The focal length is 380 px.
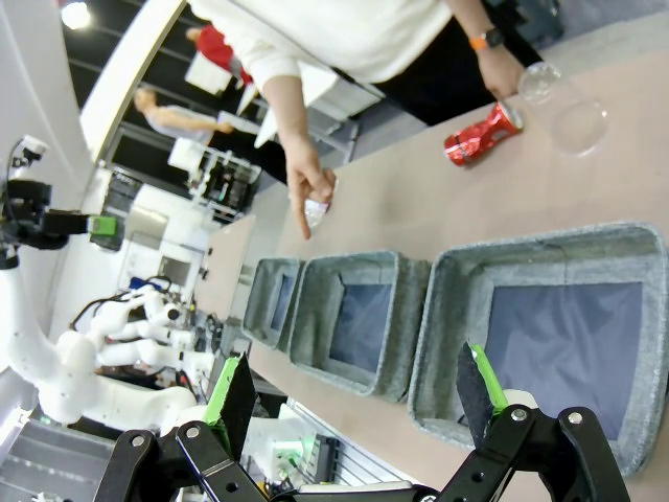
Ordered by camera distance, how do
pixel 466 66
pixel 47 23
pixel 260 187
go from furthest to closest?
pixel 260 187
pixel 47 23
pixel 466 66

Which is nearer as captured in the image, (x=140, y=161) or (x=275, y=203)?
(x=275, y=203)

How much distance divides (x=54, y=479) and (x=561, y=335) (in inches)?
168.14

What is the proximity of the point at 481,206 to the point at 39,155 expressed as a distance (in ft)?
2.101

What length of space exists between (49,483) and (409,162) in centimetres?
412.5

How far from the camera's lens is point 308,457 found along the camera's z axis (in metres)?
0.936

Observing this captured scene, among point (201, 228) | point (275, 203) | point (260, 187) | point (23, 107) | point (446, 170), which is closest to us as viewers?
point (446, 170)

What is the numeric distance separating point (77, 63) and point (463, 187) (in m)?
6.509

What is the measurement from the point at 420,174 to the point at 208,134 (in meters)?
2.847

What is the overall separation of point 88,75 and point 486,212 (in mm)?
6463

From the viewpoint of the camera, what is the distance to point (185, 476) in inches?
3.74

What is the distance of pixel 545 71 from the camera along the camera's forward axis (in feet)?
1.138

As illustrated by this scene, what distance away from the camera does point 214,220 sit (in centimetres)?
621.4

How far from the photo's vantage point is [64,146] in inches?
134.92

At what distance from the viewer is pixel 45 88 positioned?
2301 millimetres

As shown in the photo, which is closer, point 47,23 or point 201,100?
point 47,23

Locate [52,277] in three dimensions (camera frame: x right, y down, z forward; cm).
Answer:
(-403.4, 26.8, 447.5)

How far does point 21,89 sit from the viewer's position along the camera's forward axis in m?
1.881

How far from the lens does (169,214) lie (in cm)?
589.1

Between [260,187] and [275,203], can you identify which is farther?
[260,187]

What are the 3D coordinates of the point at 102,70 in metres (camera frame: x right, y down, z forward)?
(-3.644, -2.988, 4.771)

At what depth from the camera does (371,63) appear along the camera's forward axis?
0.694 meters

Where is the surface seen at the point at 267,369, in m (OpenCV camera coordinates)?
(-0.180, 0.303, 1.009)
